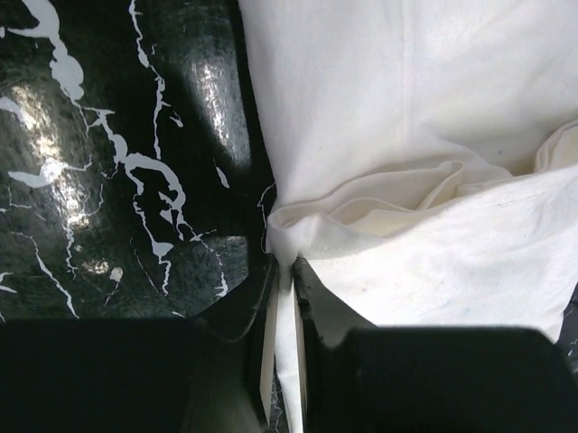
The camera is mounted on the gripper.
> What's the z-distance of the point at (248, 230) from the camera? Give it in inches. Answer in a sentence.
The distance between the lens and the point at (248, 230) is 6.3 in.
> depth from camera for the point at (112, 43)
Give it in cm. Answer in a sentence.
The distance from the camera to the point at (112, 43) is 10.9 cm.
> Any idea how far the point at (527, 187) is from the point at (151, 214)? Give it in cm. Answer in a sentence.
The estimated distance from the point at (151, 214) to the point at (527, 187) is 19.0 cm.
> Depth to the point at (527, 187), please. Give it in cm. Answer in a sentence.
The point at (527, 187) is at a depth of 18.8 cm.
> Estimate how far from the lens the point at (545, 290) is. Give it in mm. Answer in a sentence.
The point at (545, 290) has a depth from the camera of 264 mm.
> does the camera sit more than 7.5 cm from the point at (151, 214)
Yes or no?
Yes
